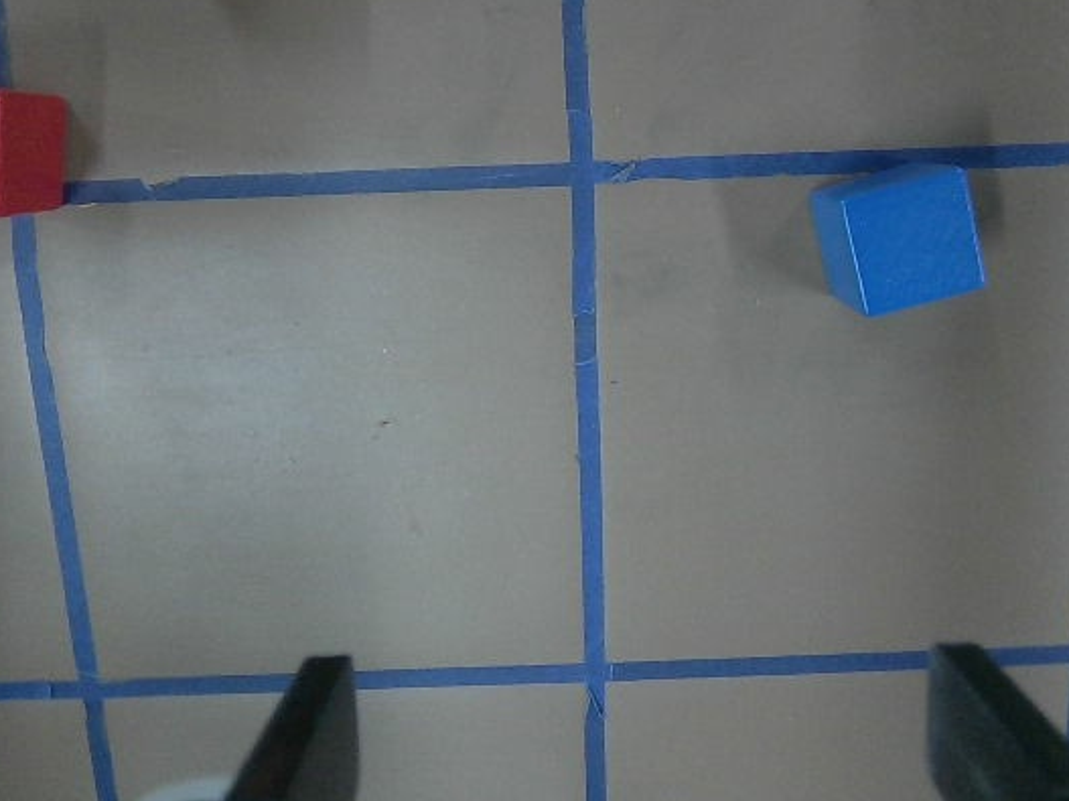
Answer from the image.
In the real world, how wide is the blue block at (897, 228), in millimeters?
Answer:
61 millimeters.
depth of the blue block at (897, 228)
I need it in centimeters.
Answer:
36.5 centimeters.
